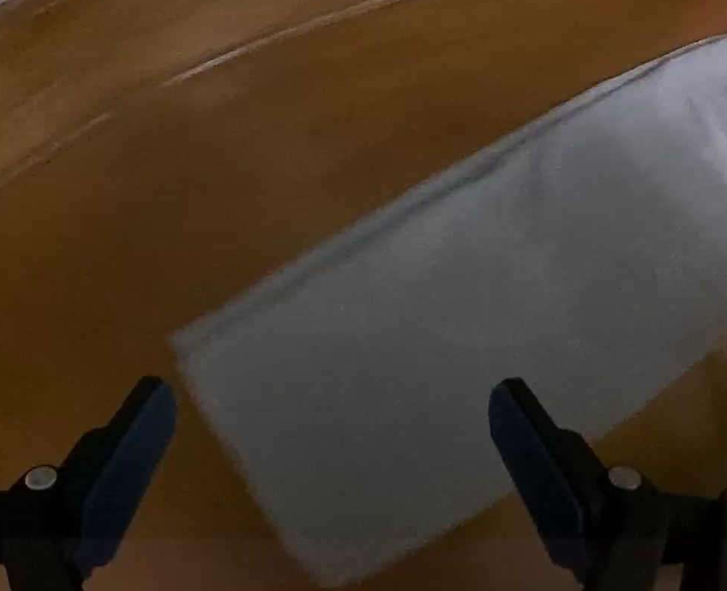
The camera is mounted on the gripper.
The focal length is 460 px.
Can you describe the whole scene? A flat grey piece of material, possibly cloth, lies at an angle on a brown surface. Two dark gripper fingers with bluish inner pads reach in from the bottom corners, and nothing is held between them. The lighting is rather dim.
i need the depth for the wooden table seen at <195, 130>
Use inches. 8.2
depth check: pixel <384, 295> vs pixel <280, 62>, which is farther pixel <280, 62>
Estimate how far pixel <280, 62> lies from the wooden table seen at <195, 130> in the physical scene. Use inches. 2.4
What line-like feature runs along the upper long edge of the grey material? A darker crease or seam-like line runs alongside that edge.
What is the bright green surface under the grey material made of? The surface is brown, not green.
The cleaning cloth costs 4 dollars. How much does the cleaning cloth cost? 4 dollars
